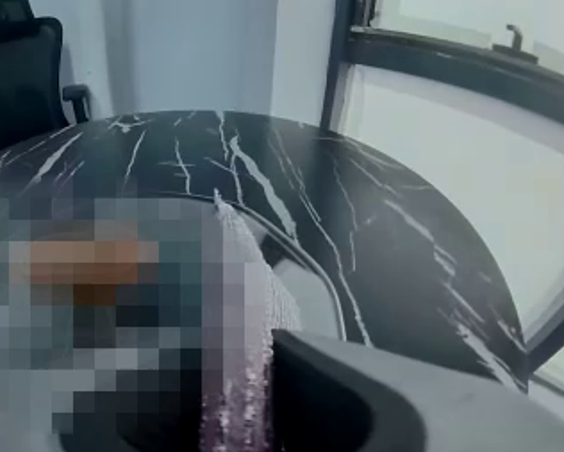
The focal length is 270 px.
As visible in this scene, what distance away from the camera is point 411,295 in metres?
0.215

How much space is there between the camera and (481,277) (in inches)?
9.30

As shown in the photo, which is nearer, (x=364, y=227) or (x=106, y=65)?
(x=364, y=227)

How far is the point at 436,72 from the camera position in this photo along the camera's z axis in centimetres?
57.6

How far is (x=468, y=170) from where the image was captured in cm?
69.0

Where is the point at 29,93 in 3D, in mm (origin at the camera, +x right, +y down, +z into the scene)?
(-1010, -509, 722)

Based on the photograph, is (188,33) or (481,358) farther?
(188,33)

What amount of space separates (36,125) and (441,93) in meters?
1.462

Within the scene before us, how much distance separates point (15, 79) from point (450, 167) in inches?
62.92

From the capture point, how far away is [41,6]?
591mm

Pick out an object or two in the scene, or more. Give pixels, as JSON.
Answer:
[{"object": "purple scrubbing cloth", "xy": [229, 433]}]

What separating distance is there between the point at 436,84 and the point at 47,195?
34.45 inches

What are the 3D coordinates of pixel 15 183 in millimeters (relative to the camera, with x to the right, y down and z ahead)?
(-375, -50, 270)

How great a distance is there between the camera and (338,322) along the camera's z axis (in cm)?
19.1

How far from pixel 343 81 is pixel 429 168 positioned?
37.0cm

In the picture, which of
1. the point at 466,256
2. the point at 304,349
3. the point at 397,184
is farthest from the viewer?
the point at 397,184

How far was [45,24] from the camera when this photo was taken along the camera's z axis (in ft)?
2.096

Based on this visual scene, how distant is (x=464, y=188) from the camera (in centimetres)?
72.1
